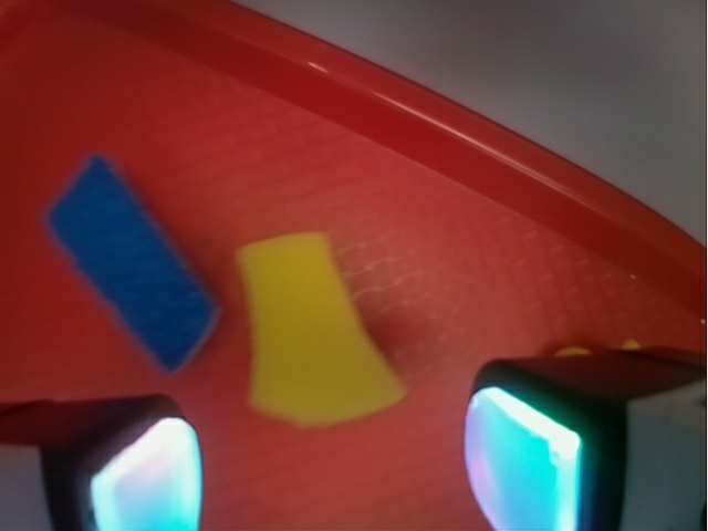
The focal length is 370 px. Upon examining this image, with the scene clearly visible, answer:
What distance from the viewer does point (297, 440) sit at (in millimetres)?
129

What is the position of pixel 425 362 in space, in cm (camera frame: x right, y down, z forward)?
(3.2, 3.2, 12.9)

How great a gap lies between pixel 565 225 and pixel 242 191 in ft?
0.38

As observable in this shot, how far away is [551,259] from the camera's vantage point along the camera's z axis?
13.0 cm

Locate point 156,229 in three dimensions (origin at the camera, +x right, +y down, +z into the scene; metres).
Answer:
(-0.055, -0.013, 0.111)

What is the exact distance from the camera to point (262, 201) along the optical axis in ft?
0.42

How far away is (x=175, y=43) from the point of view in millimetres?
128

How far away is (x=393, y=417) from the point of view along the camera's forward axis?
12.9cm

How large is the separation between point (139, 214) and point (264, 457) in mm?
93

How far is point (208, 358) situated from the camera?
0.13 metres

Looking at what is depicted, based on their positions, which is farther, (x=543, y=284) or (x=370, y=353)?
(x=543, y=284)

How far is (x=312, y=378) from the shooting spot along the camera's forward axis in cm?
9.9

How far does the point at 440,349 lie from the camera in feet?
0.42

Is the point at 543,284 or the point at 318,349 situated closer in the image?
the point at 318,349

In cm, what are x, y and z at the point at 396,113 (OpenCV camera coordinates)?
(2.0, -5.3, 12.2)

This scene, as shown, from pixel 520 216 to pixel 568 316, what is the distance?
0.04 metres

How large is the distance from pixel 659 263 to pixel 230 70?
0.17 m

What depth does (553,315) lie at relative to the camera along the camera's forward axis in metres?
0.13

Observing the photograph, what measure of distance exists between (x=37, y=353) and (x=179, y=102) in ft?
0.35

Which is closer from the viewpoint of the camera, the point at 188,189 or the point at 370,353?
the point at 370,353

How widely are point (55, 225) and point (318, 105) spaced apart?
0.10 m
